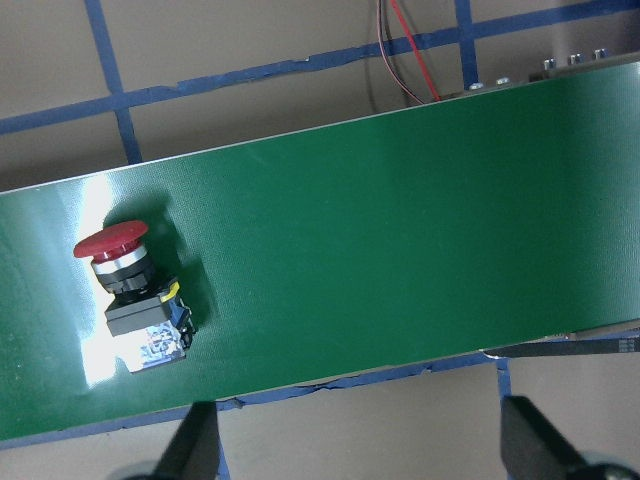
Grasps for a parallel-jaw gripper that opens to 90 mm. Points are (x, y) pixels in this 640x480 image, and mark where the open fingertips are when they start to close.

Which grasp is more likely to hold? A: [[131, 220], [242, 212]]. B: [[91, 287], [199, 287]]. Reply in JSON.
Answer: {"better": "B", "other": "finger_hits_object"}

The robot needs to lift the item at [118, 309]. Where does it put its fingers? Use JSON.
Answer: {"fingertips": [[97, 307], [194, 277]]}

